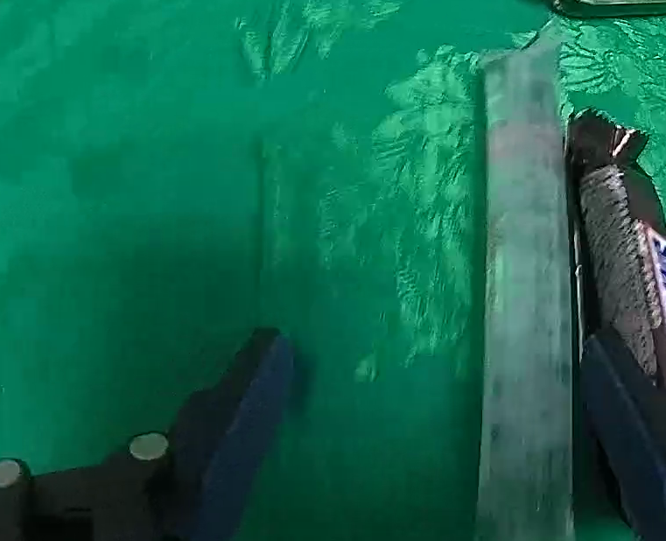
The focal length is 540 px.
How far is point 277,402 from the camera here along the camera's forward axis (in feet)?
0.35

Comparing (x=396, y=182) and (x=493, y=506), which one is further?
(x=396, y=182)

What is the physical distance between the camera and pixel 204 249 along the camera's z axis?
13.9cm

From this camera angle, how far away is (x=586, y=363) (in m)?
0.10

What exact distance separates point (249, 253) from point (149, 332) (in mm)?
33

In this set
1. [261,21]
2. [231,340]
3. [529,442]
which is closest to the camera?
[529,442]

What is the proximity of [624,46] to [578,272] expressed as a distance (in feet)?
0.31

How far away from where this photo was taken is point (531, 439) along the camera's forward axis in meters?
0.11

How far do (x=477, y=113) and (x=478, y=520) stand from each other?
0.11 m

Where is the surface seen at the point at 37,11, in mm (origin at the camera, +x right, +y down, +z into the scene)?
(-126, -97, 178)

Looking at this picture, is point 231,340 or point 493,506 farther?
point 231,340

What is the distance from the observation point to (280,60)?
0.16 meters

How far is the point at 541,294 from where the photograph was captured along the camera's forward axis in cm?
11.7

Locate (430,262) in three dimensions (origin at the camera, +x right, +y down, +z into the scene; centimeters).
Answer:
(2.4, -0.2, 13.4)

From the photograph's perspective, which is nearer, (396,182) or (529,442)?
(529,442)

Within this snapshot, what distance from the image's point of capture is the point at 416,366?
0.411ft

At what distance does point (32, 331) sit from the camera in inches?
5.30

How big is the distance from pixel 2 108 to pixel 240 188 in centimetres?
10.3

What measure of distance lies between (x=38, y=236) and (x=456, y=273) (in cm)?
12.0

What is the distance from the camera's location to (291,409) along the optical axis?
125 millimetres

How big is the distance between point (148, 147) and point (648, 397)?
0.14 m

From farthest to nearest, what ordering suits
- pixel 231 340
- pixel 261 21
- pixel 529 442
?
pixel 261 21 > pixel 231 340 > pixel 529 442

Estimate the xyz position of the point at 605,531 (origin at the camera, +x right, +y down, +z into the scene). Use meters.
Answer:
(0.061, 0.065, 0.107)
